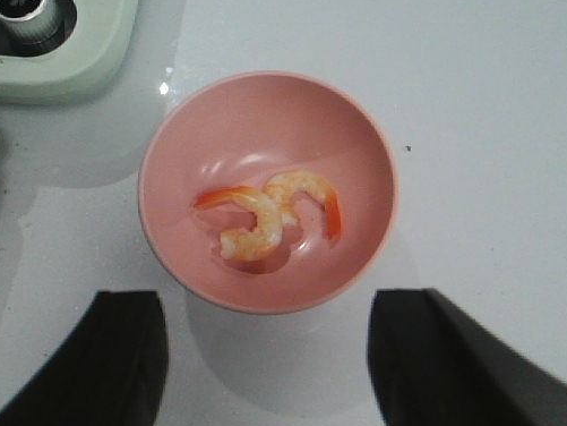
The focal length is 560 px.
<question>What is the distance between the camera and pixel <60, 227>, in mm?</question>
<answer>Estimated at 344 mm.</answer>
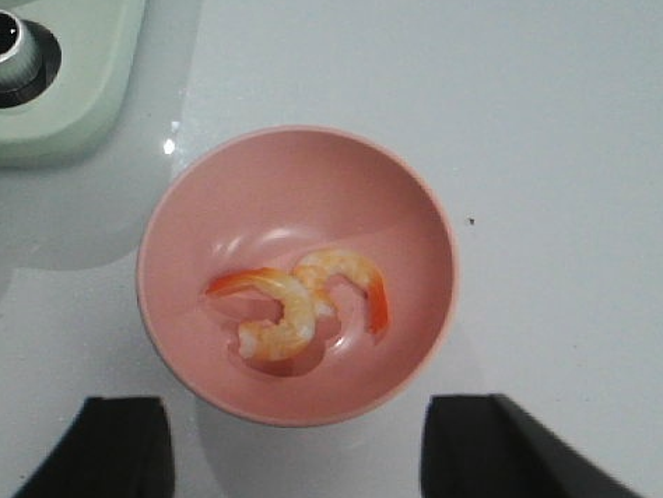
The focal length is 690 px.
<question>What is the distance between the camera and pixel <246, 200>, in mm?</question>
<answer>Estimated at 336 mm.</answer>
